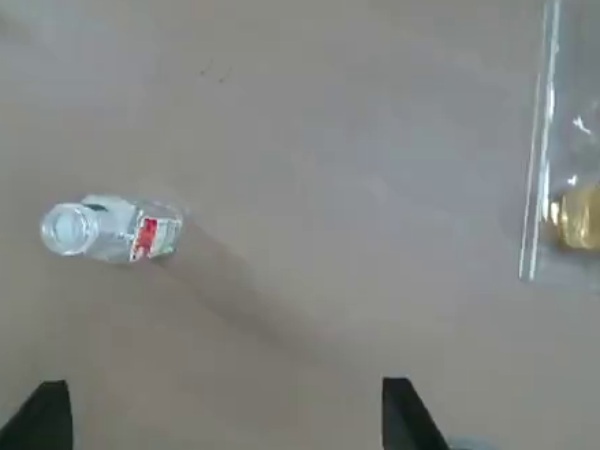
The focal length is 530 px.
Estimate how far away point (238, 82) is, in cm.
59.8
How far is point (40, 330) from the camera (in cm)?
62.4
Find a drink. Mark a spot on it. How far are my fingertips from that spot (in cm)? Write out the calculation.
Where the fingertips would meet: pixel (231, 382), depth ≈ 15.6 cm
Drink: pixel (114, 229), depth ≈ 45.7 cm
Ahead = object depth − fingertip depth = 45.7 − 15.6 = 30.1 cm
Right of the fingertips ≈ -11.7 cm
Down from the fingertips ≈ -2.7 cm
Straight-line distance = √(ahead² + right² + down²) = √(30.1² + (-11.7)² + (-2.7)²) = 32.4 cm
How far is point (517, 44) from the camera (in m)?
0.54
